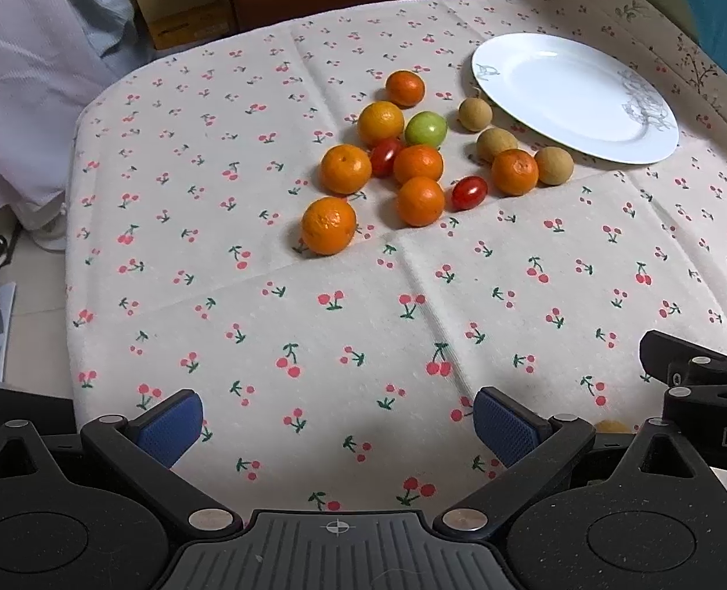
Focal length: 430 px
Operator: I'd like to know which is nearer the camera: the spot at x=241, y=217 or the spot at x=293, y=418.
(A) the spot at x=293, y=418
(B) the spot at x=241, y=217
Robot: A
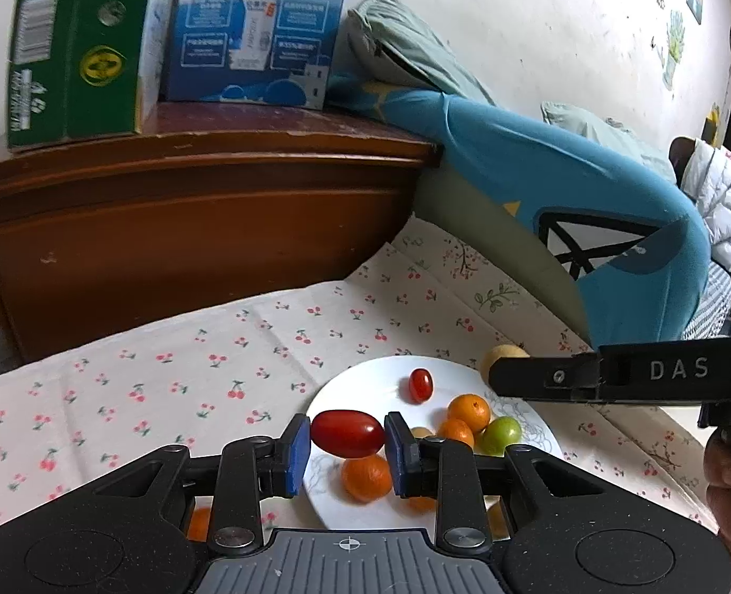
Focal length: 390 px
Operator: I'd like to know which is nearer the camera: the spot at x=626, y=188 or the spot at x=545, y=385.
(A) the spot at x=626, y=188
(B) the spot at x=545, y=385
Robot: B
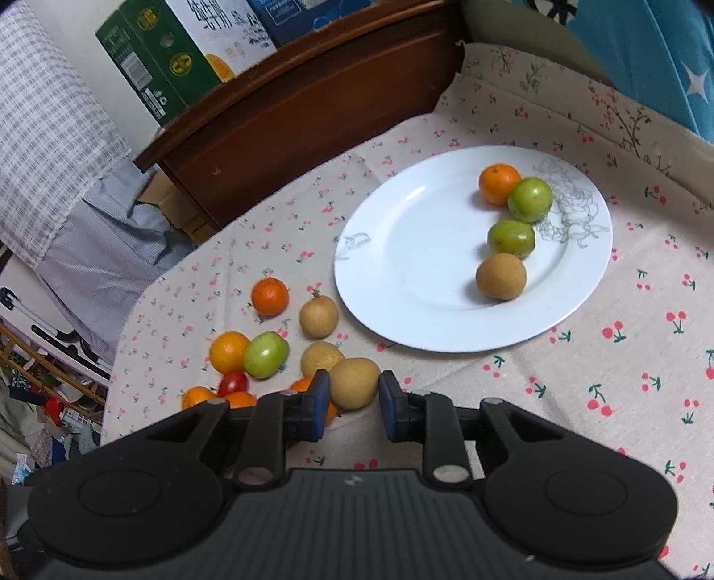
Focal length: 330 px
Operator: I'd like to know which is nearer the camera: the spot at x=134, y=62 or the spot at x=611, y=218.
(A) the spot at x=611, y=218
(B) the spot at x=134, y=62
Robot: A
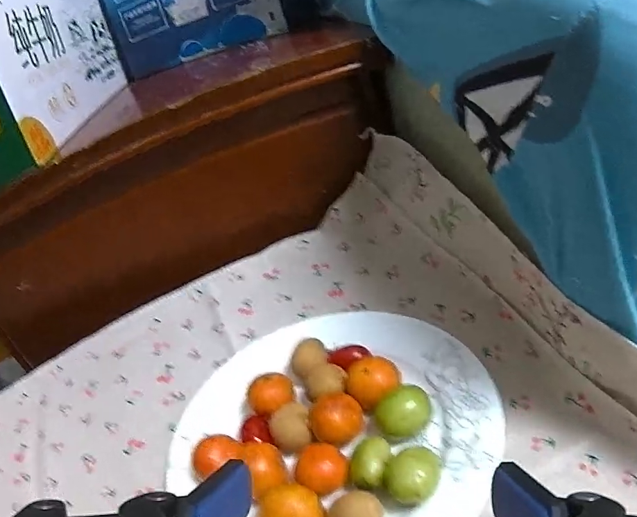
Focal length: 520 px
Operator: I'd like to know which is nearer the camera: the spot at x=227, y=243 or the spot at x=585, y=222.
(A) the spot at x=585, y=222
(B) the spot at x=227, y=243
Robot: A
